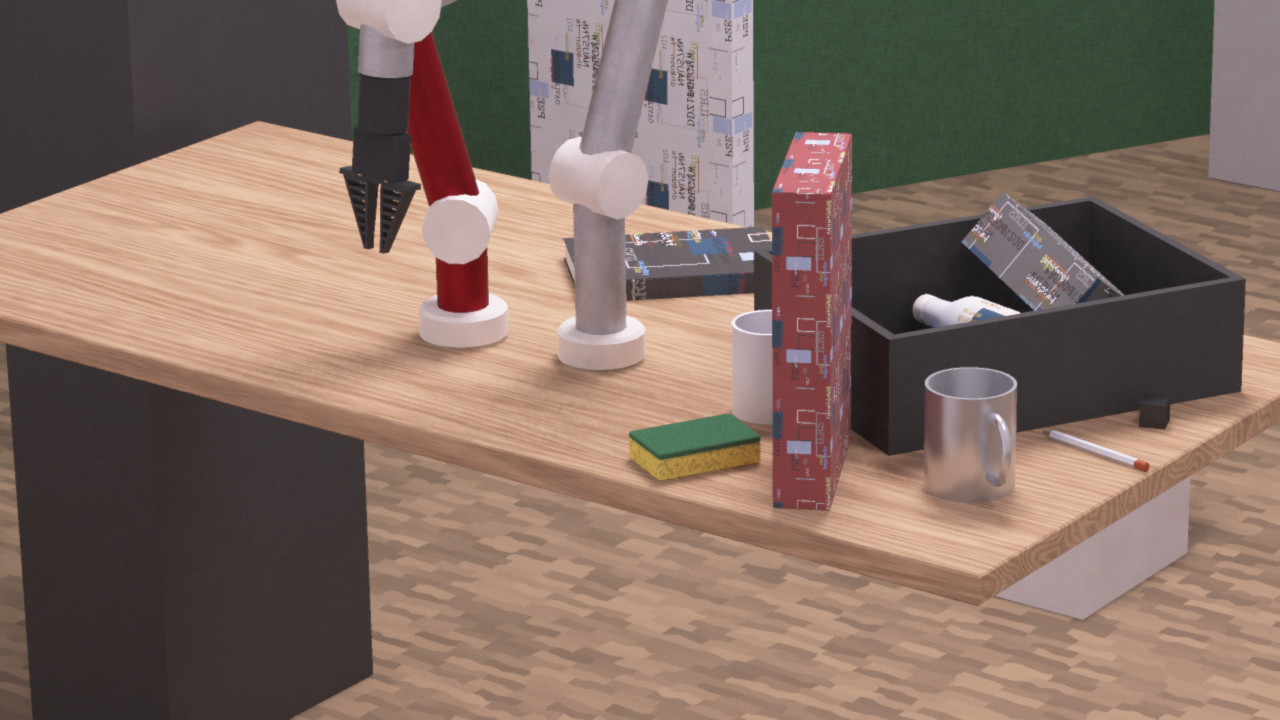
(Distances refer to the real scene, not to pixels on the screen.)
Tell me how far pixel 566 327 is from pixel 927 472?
51.4 cm

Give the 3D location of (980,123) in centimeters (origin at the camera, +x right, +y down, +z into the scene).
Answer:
(63.1, -43.8, 762.8)

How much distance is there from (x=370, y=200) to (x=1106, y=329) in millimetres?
734

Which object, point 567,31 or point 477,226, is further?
point 567,31

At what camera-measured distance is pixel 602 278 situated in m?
4.205

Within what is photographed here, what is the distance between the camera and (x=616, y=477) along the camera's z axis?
3.950 metres

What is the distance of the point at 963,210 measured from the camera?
745.0 cm

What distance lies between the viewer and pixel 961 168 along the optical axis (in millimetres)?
7640

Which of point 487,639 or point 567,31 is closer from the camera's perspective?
point 487,639

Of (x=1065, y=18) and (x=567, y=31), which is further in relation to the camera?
(x=1065, y=18)

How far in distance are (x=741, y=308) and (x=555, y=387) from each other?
0.304 metres

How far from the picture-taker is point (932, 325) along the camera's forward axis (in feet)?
13.916

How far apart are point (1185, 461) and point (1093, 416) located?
12.3 centimetres

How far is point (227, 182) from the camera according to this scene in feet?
15.899

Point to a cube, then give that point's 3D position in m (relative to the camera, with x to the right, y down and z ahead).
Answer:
(1154, 411), at (0.506, 0.051, 4.044)

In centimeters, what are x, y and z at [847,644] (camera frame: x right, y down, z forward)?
(28.5, 39.1, 565.9)

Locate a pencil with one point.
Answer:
(1098, 450)

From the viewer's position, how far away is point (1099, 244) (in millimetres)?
4344

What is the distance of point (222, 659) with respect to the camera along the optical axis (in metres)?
5.315
